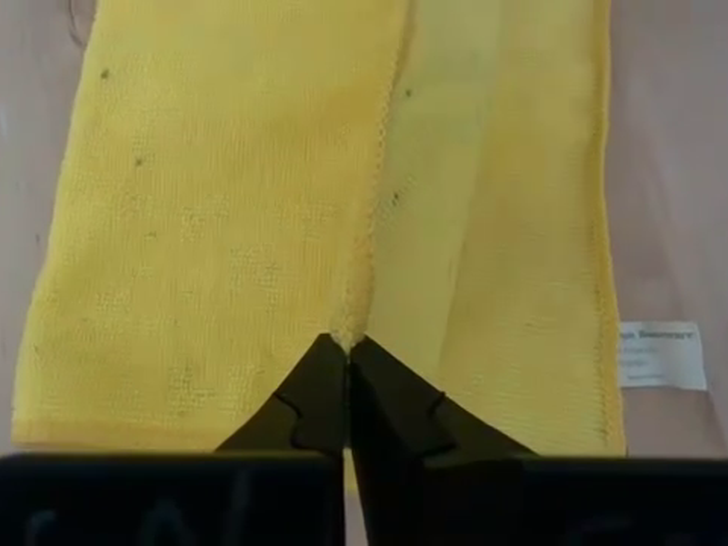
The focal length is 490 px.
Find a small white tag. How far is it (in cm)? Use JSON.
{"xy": [660, 349], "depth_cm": 15.8}
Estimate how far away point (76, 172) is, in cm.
16.4
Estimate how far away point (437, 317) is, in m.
0.158
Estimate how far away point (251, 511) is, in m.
0.036
